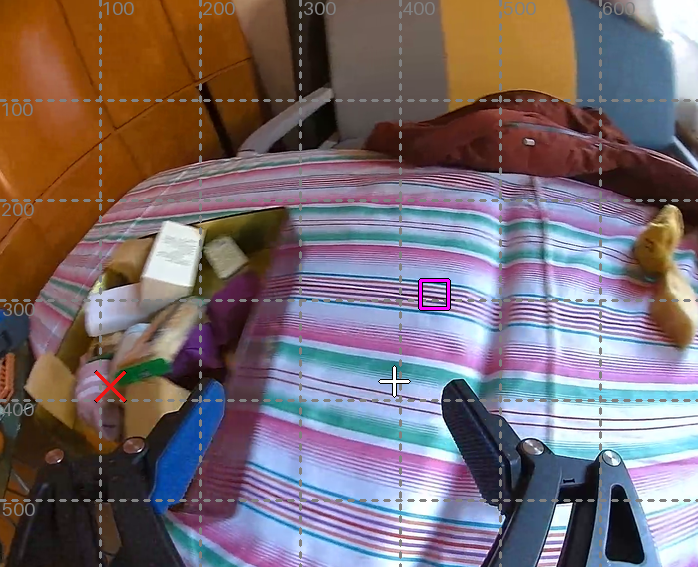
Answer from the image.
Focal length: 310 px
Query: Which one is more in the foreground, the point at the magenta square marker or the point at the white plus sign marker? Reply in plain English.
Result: The point at the white plus sign marker, by the look of it.
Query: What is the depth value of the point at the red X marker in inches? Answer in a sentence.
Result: I'd estimate 8.0 inches.
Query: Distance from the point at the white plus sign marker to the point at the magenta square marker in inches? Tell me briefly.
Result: Around 3.2 inches, point to point.
